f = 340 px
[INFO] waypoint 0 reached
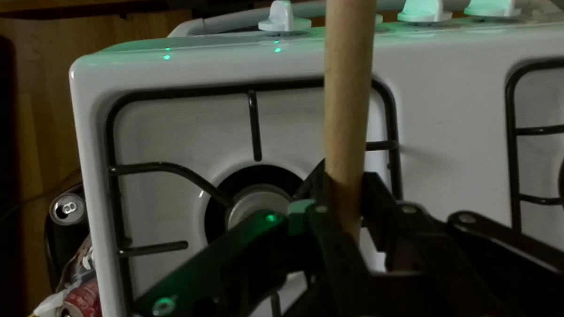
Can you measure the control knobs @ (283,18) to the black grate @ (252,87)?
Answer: 8.5 centimeters
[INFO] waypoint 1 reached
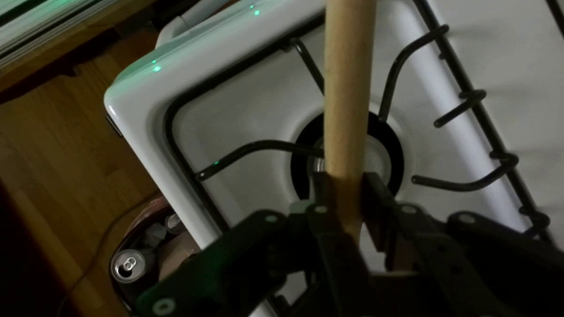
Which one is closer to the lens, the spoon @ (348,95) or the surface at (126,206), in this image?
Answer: the spoon @ (348,95)
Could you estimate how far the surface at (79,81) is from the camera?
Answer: 111.6 centimeters
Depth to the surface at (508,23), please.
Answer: 28.7 centimeters
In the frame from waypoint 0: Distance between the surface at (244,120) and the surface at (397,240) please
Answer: 19.2 centimeters
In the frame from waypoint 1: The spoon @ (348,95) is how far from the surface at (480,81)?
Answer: 20.1 centimeters
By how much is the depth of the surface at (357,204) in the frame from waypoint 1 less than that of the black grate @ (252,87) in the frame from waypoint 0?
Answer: 10.6 centimeters
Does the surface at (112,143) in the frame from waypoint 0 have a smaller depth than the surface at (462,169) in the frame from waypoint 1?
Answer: yes
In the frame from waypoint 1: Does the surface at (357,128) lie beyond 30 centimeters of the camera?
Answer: no
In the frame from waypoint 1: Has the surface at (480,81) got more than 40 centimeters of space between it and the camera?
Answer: no
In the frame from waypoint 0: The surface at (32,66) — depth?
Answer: 116.2 centimeters
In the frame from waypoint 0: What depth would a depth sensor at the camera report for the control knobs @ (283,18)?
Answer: 31.1 centimeters
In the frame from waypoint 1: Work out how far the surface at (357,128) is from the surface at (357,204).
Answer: 3.8 centimeters
